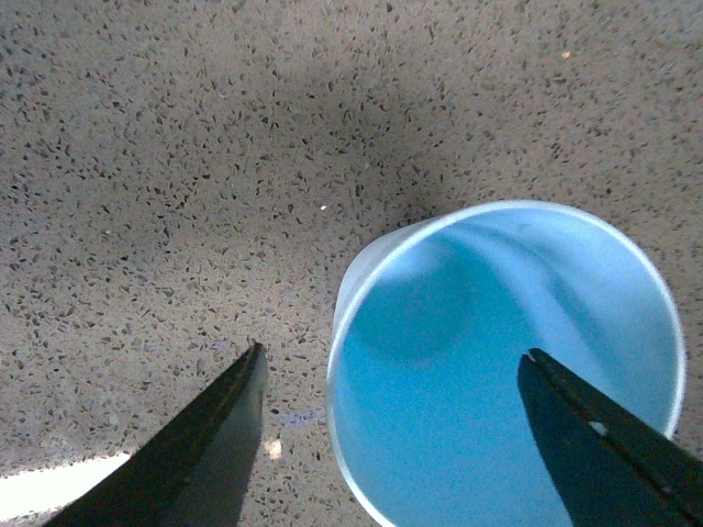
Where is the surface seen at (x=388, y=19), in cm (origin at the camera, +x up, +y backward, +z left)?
(9.0, -15.7, -1.3)

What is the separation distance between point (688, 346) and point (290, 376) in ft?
0.548

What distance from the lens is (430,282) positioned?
0.545 ft

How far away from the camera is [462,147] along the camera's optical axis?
0.165 meters

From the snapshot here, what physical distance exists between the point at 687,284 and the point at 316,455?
16.8 centimetres

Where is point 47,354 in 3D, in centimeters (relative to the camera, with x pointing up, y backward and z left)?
(-3.0, -15.5, 10.8)

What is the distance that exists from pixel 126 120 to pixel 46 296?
0.224 feet

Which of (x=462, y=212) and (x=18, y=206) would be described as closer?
(x=462, y=212)

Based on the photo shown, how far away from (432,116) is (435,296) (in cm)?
6.7

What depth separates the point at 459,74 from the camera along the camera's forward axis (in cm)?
16.2

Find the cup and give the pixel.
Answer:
(494,374)

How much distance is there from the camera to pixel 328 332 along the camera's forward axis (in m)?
0.166

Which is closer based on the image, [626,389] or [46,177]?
[626,389]

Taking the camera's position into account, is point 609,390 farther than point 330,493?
No

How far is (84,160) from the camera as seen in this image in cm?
15.0

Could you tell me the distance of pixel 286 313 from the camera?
16.4 centimetres

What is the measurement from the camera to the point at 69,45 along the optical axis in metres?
0.146

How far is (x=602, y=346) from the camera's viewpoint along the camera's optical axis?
4.22 inches
